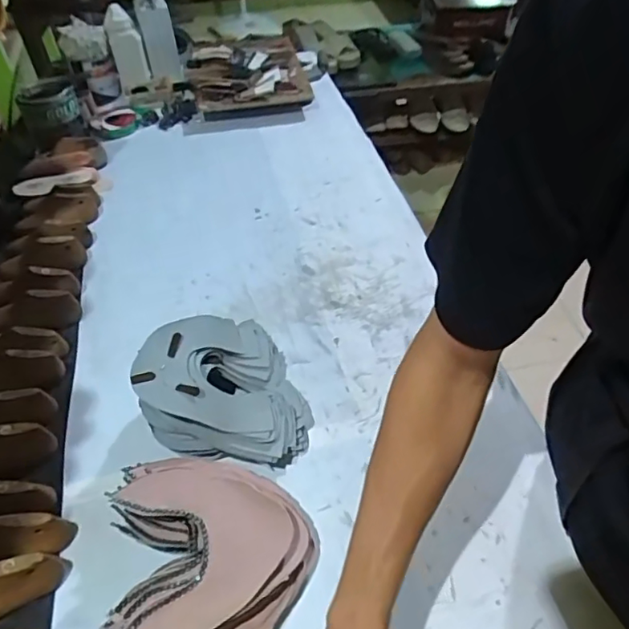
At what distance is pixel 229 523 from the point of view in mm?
551

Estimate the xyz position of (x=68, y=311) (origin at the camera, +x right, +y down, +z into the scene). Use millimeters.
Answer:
(-364, -5, 817)

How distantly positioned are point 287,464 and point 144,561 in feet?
0.619

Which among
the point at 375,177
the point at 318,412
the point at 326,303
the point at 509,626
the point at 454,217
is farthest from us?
the point at 375,177

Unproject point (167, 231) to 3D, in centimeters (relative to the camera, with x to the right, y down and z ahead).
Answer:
(-27.1, -15.3, 101.4)

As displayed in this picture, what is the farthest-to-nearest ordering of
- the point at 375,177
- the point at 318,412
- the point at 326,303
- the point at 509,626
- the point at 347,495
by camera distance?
the point at 375,177, the point at 326,303, the point at 318,412, the point at 347,495, the point at 509,626

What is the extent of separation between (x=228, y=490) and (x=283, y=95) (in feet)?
3.134

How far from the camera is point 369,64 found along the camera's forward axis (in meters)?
1.751

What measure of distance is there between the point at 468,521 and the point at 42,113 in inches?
41.60

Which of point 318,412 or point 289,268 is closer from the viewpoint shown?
point 318,412

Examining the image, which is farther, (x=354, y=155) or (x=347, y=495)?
(x=354, y=155)

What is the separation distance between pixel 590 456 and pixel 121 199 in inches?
36.76

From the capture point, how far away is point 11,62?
2.295 metres

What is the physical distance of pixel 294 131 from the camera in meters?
1.211

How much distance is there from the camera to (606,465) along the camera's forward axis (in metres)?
0.426

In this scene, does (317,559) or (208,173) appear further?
(208,173)

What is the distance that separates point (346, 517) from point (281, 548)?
0.357 ft

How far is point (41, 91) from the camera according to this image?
3.482ft

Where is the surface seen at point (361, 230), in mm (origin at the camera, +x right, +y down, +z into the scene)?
(83, -149, 970)

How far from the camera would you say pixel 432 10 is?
6.345ft

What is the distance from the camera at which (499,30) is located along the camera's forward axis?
195.9 cm

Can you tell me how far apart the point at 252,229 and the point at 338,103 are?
50.4 centimetres

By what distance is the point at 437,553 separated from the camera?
592mm
